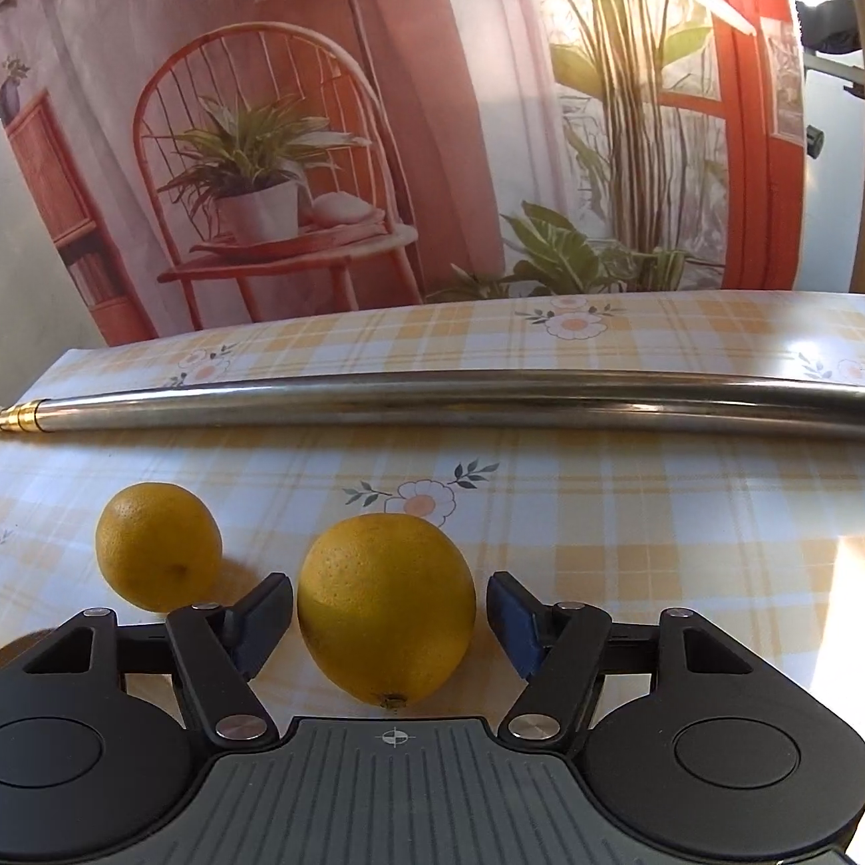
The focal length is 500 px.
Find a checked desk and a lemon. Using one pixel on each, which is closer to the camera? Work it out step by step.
Checked desk: at (645, 519), depth ~ 18.0 cm
Lemon: at (387, 607), depth ~ 11.9 cm
Compare the depths: 11.9 < 18.0
Closer: lemon
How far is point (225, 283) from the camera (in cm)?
74.4
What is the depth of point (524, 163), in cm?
48.2
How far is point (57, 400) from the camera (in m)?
0.35
